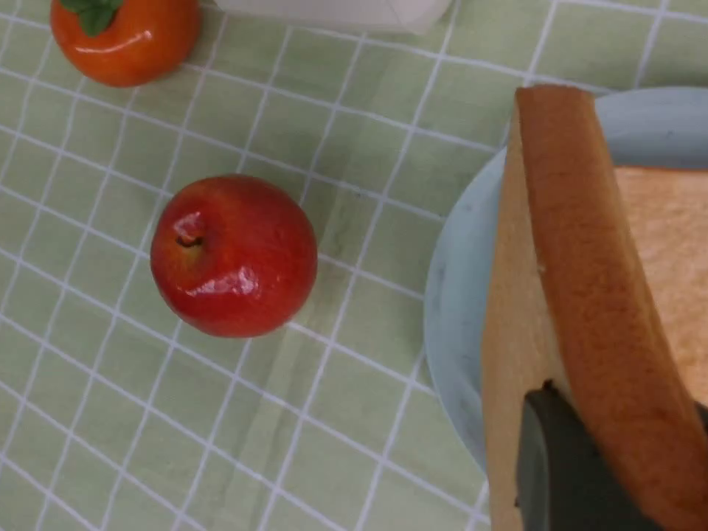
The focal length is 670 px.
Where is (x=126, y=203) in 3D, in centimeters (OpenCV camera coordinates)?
(-14.6, -4.0, 42.7)

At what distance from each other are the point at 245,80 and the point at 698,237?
266mm

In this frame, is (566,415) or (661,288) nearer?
(566,415)

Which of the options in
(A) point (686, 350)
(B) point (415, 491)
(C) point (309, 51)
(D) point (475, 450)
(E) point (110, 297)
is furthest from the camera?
(E) point (110, 297)

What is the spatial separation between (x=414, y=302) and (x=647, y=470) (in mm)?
242

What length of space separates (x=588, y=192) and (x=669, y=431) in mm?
55

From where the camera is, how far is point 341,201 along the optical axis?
361mm

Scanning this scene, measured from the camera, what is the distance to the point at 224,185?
312mm

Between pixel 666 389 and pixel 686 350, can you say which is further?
pixel 686 350

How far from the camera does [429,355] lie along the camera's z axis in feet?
0.987

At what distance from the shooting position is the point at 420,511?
1.015 ft

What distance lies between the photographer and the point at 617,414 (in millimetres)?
99

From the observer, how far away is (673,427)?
0.093m

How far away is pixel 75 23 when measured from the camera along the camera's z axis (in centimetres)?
39.1

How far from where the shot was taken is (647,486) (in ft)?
0.286

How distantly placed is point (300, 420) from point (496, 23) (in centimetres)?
22.6

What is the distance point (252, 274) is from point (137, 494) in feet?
0.559

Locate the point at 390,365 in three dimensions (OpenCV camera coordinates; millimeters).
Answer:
(18, 49, 330)

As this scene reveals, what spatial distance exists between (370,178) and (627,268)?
0.801 ft

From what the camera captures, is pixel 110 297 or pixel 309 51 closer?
pixel 309 51

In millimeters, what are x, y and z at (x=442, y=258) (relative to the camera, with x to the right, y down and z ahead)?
(41, -3, 311)

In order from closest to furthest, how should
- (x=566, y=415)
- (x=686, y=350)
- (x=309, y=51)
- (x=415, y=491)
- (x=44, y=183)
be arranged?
(x=566, y=415)
(x=686, y=350)
(x=415, y=491)
(x=309, y=51)
(x=44, y=183)

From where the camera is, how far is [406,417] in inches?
12.65
